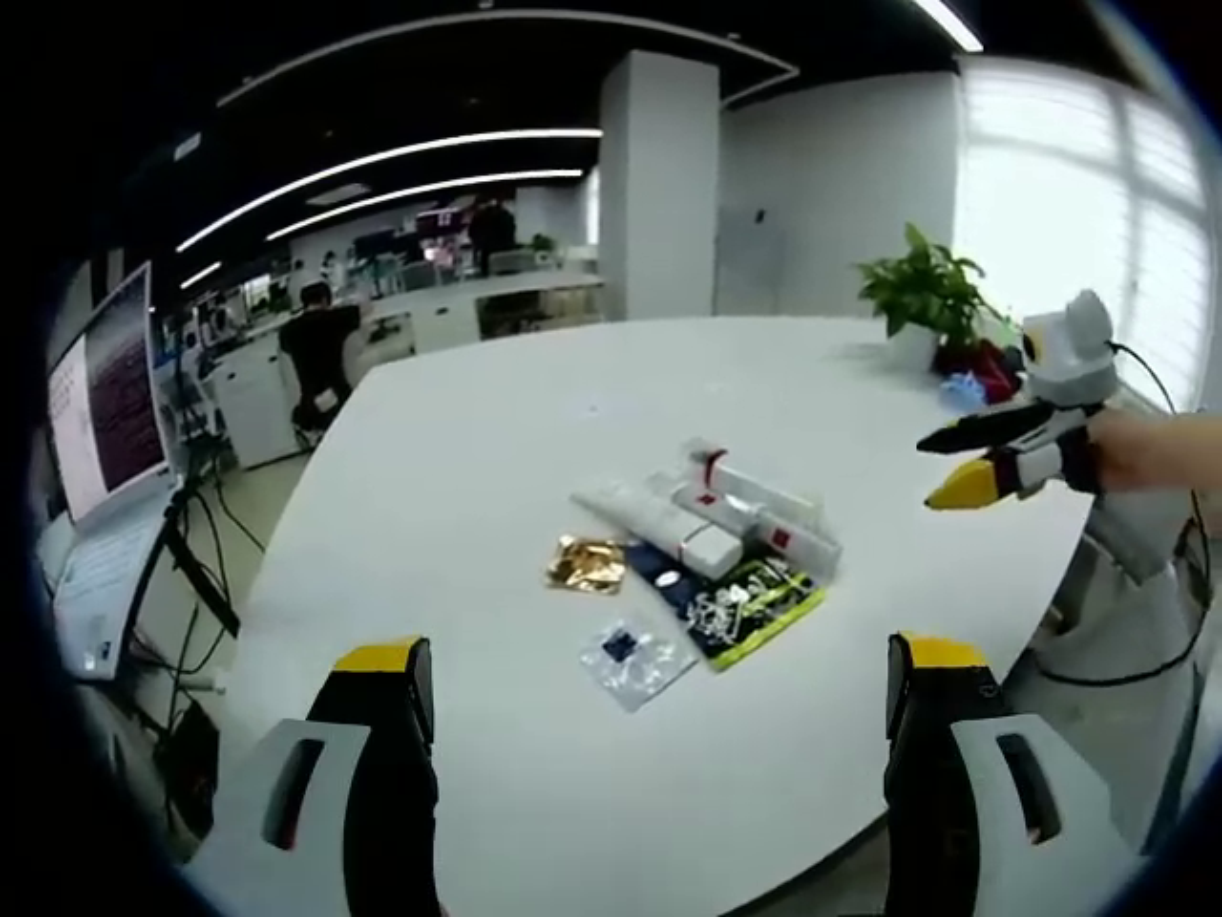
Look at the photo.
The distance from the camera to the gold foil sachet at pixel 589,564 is 0.339 m.
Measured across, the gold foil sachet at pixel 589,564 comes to 0.065 m.
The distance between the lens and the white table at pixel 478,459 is 0.482 m.
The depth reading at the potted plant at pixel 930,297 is 0.704 m.
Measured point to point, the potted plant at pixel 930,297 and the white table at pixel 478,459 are 0.973 m apart.
